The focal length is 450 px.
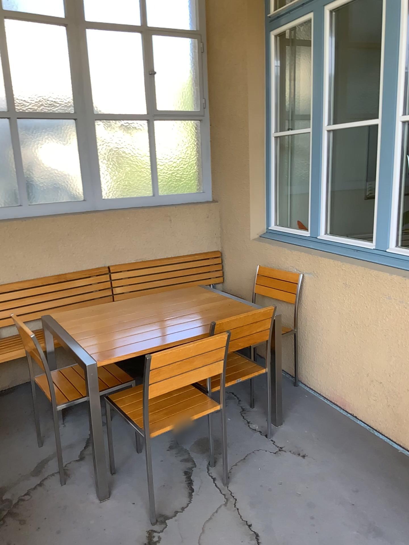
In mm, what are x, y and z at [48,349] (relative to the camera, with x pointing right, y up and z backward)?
(-786, -420, -2309)

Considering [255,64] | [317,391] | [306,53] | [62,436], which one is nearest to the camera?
[62,436]

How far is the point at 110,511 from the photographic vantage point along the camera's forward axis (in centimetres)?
219

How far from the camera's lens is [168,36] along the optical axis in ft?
12.7

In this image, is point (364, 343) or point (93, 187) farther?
point (93, 187)

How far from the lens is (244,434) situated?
9.10 ft

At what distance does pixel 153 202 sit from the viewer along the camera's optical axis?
4.01 m

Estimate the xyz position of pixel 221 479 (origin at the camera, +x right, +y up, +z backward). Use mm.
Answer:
(94, -1112, -2375)

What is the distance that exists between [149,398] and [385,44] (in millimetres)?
2278

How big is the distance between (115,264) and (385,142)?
2311 mm

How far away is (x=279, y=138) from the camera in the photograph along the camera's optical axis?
376cm

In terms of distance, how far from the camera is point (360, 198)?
4.36 m

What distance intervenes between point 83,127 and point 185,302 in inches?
69.4

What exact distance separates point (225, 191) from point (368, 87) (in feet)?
5.41

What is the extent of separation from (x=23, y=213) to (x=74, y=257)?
1.70 ft

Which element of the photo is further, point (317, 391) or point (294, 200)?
point (294, 200)

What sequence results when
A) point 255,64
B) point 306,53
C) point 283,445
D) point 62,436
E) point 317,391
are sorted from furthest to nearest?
point 306,53 > point 255,64 > point 317,391 > point 62,436 > point 283,445

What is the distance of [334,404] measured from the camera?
10.0ft

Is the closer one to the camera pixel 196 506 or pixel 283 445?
pixel 196 506

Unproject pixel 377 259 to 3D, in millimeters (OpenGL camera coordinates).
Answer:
(1016, 40, -2660)

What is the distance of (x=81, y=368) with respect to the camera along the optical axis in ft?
8.23

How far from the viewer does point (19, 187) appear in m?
3.50

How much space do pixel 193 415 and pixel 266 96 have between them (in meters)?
2.54
